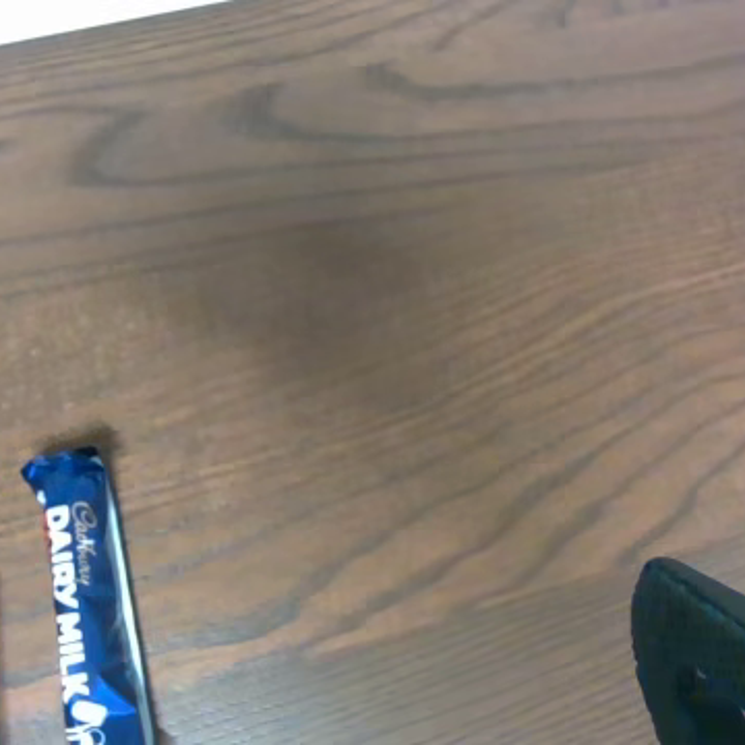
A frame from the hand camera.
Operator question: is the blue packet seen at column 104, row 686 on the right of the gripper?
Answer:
no
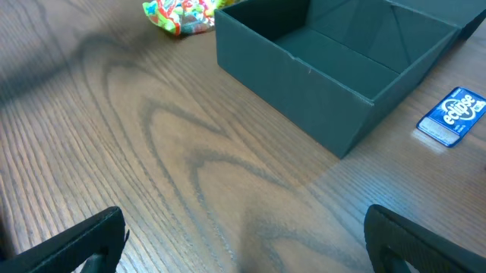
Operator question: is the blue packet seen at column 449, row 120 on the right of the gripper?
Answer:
yes
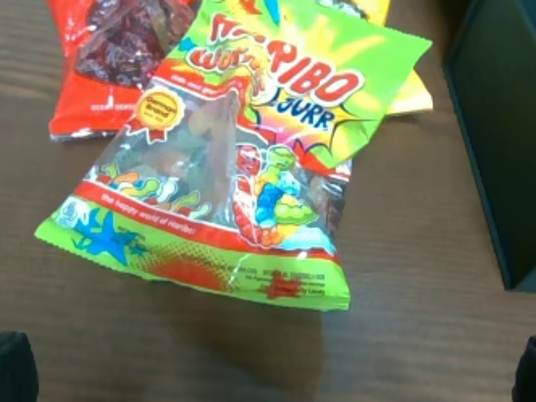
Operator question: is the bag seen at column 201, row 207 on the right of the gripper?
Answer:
no
